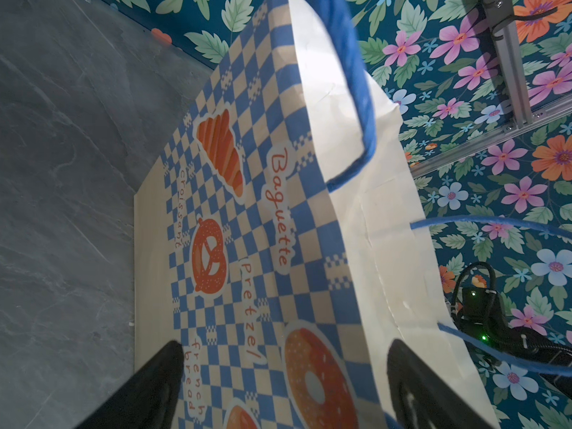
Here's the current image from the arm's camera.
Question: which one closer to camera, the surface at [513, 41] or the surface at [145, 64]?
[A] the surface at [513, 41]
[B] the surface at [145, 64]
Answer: [B]

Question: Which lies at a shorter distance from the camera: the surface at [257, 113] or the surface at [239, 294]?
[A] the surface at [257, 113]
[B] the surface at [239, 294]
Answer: [A]

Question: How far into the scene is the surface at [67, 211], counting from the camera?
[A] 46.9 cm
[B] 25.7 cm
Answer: [B]

